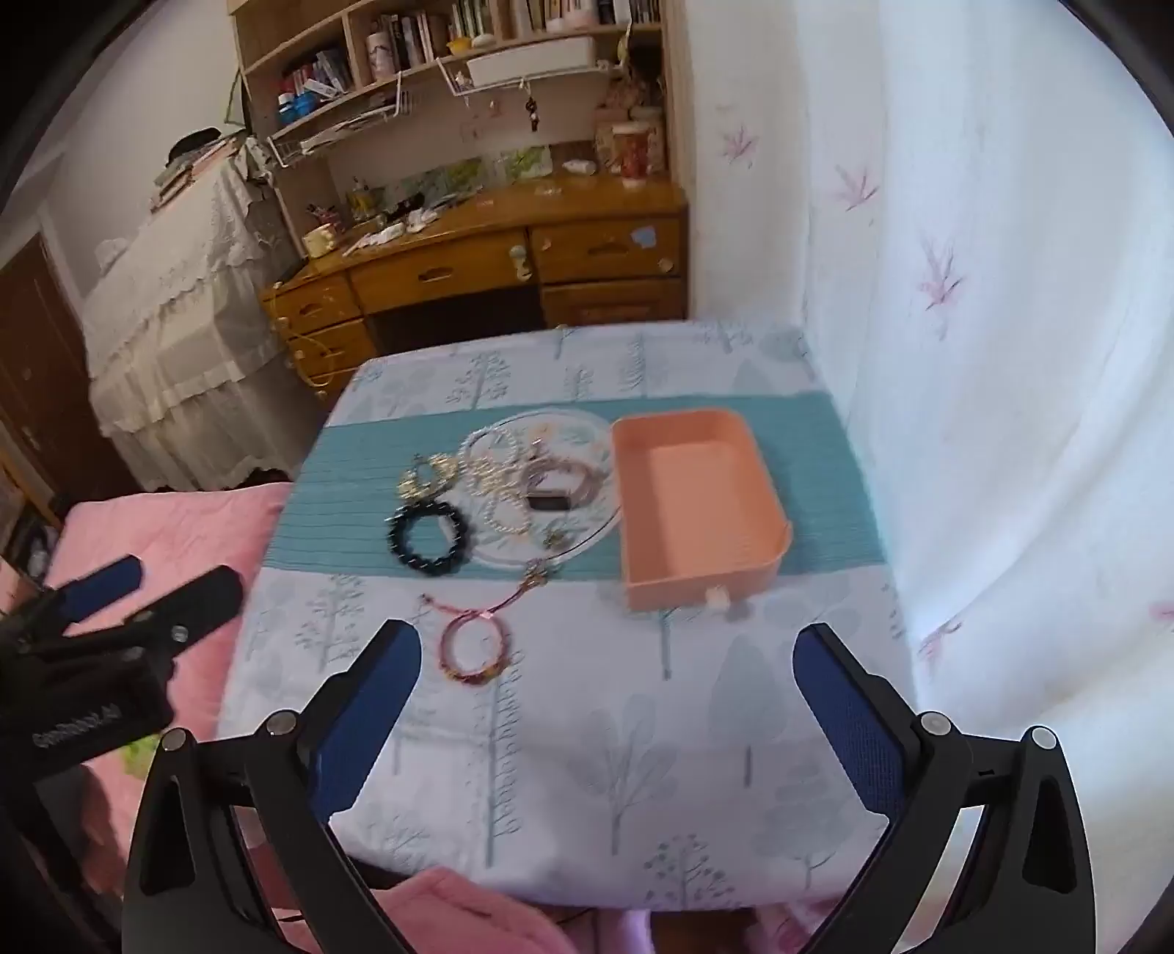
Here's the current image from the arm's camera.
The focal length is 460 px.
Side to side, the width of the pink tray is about 14 cm.
